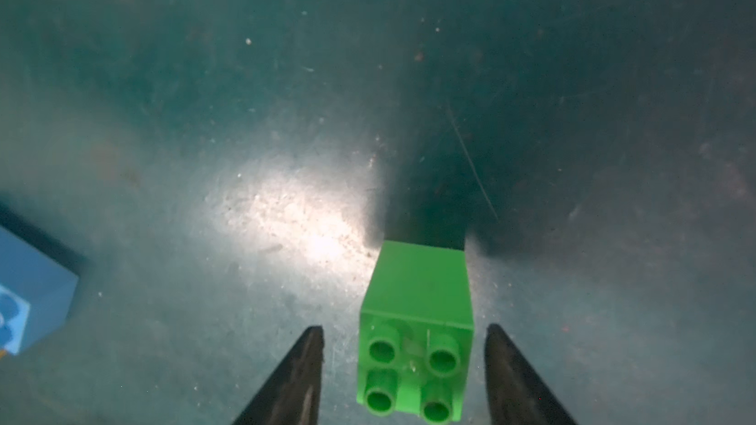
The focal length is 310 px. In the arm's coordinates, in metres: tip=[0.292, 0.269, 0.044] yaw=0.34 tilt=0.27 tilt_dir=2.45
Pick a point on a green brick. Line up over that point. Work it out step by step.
Green brick: at (416, 281)
Where the gripper would land: (397, 345)
Offset right in the image ≈ 0.005 m
Offset up in the image ≈ 0.017 m
Image right, in the arm's axes = (cos(yaw), sin(yaw)) = (cos(0.34), sin(0.34)) = (0.943, 0.333)
Image up, in the arm's axes = (-sin(yaw), cos(yaw)) = (-0.333, 0.943)
Move = offset right * image right + offset up * image up = 0.005 * (0.943, 0.333) + 0.017 * (-0.333, 0.943) = (-0.001, 0.018) m
New position = tip + move = (0.292, 0.269) + (-0.001, 0.018) = (0.291, 0.287) m
Length of the move = sqrt((-0.001)^2 + 0.018^2) = 0.018 m
Lined up to begin with (within 0.02 m)? 0.018 < 0.02, so yes
